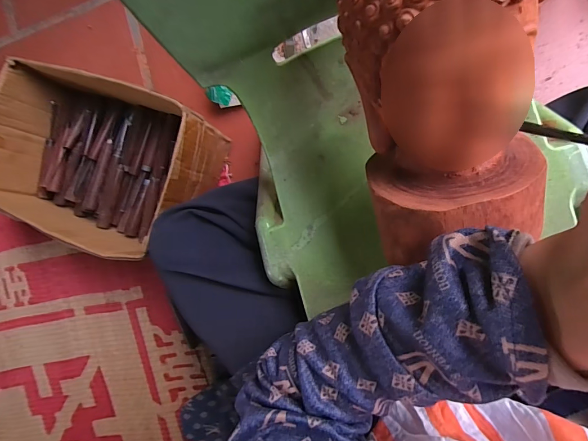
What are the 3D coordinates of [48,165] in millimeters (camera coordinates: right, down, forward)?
(-420, -96, 620)

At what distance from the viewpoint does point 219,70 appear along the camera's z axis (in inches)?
10.63

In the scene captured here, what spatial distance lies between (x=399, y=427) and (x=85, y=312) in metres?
0.630

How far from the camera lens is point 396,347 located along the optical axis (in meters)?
0.164

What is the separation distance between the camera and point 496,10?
0.144 metres

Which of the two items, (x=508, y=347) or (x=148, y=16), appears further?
(x=148, y=16)

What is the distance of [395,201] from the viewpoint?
0.712 feet

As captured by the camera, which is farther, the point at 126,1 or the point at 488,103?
the point at 126,1

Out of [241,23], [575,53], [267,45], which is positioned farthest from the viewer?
[575,53]

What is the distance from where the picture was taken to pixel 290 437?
206 mm

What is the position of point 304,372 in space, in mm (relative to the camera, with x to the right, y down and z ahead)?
(7, 94, 210)

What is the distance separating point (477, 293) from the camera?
0.421 ft

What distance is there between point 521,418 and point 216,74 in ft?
1.088

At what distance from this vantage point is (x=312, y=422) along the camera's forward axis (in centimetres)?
20.2

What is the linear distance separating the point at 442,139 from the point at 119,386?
2.406ft

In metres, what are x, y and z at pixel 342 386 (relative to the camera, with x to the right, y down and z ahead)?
(0.029, 0.095, 0.193)

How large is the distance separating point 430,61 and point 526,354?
13.4 centimetres

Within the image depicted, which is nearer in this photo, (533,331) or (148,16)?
(533,331)

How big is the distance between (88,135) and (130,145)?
0.081 metres

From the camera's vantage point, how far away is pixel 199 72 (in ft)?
0.857

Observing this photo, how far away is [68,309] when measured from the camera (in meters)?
0.696

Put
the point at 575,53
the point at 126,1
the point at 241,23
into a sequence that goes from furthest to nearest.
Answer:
the point at 575,53, the point at 241,23, the point at 126,1

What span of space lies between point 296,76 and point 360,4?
17.0 cm
